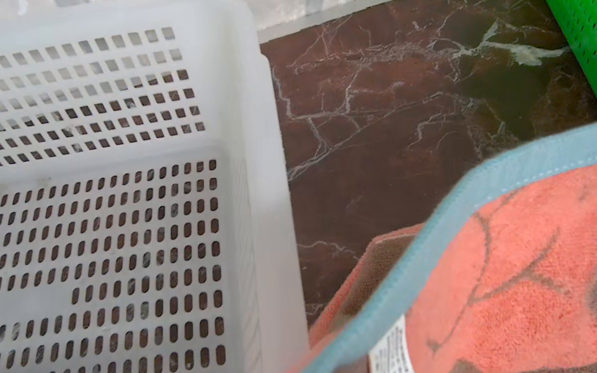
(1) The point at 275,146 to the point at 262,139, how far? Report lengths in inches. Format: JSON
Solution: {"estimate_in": 0.3}
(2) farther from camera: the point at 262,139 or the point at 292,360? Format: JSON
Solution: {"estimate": "point at 262,139"}
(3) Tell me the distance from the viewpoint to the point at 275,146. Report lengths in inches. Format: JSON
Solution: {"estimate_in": 7.1}
